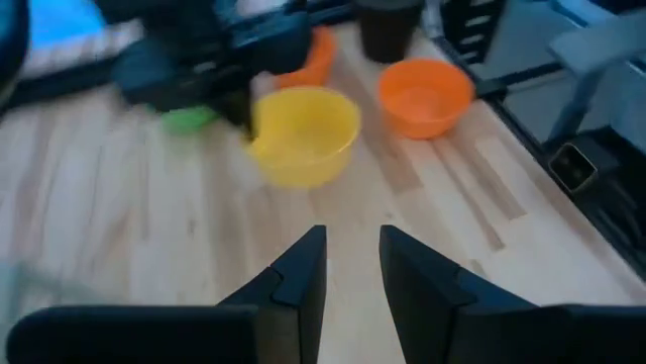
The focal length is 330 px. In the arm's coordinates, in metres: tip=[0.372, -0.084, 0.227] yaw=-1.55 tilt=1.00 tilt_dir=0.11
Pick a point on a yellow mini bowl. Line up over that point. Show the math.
Yellow mini bowl: pixel (306, 116)
Going straight down, the gripper lands at: (374, 359)
Error right in the picture ≈ -0.054 m
Error up in the picture ≈ 0.236 m
Picture right, in the arm's axes = (cos(yaw), sin(yaw)) = (cos(-1.55), sin(-1.55)) = (0.021, -1.000)
Picture up, in the arm's axes = (-sin(yaw), cos(yaw)) = (1.000, 0.021)
Move = error right * picture right + error up * picture up = -0.054 * (0.021, -1.000) + 0.236 * (1.000, 0.021) = (0.235, 0.059) m
Goal = tip + move = (0.372, -0.084) + (0.235, 0.059) = (0.607, -0.025) m
Distance to move = sqrt(0.235^2 + 0.059^2) = 0.242 m
Lined up to begin with (within 0.02 m)? 0.242 >= 0.02, so no
